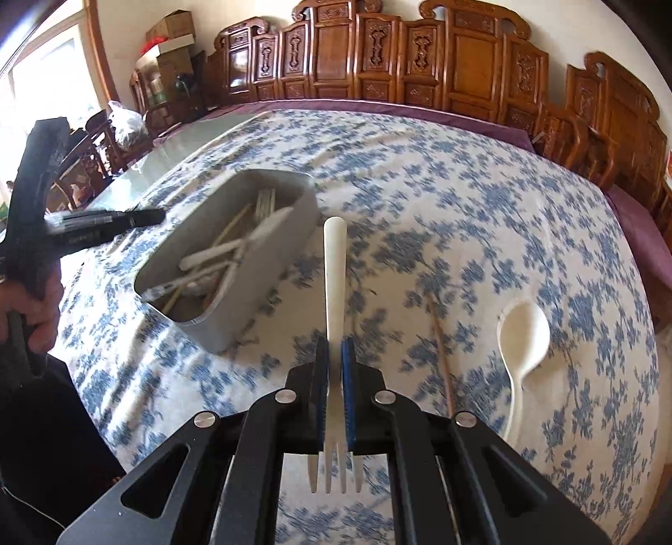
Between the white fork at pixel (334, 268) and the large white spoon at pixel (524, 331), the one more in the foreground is the white fork.
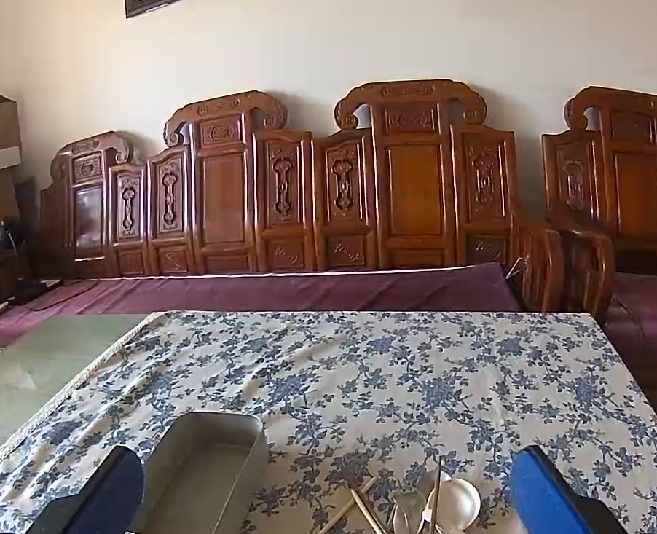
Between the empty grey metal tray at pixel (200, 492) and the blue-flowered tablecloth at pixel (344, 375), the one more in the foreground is the empty grey metal tray.
